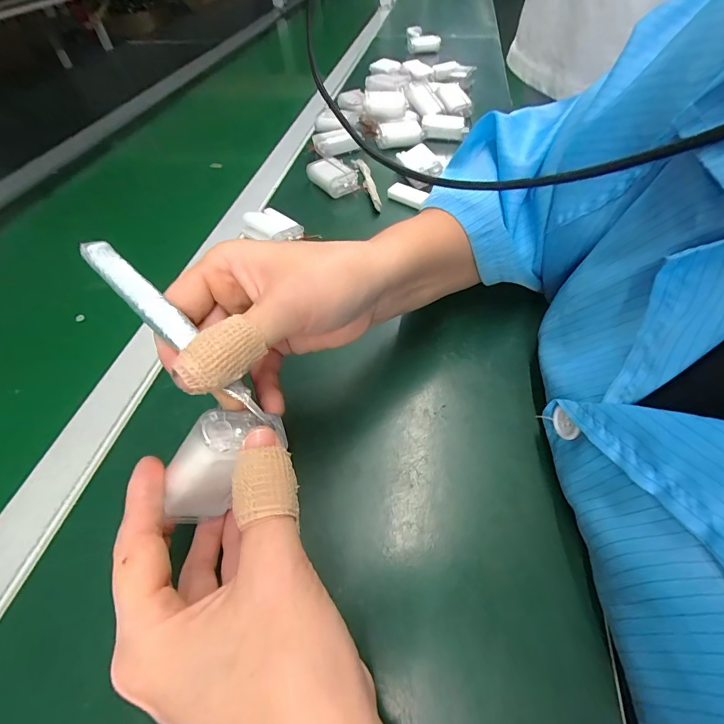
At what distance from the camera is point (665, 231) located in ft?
0.588

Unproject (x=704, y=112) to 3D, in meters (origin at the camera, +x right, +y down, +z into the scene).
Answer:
(0.148, -0.108, 0.159)

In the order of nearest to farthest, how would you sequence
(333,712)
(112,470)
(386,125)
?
(333,712) → (112,470) → (386,125)

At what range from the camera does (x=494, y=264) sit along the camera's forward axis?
0.888ft

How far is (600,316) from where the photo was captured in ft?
0.702

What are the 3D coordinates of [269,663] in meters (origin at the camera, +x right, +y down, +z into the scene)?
(-0.027, 0.089, 0.108)

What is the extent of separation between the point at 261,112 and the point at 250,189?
17.05 inches

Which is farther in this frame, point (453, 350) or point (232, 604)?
point (453, 350)

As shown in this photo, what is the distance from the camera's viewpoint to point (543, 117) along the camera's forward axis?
0.274 m

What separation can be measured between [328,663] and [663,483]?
0.471ft

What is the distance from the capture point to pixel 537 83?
0.501 m

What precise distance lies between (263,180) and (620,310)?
0.431 m

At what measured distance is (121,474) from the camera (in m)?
0.244

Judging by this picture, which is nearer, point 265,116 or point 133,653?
point 133,653

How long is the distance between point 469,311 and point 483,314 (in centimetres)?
1.2

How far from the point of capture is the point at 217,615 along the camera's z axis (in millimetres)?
120

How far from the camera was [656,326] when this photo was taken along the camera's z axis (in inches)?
6.93

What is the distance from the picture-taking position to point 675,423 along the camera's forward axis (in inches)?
5.86

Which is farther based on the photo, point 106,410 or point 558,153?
point 106,410

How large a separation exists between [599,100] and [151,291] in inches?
10.59

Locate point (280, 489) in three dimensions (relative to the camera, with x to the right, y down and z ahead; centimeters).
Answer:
(-3.0, 4.7, 13.6)

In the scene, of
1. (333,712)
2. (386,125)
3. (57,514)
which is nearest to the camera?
(333,712)
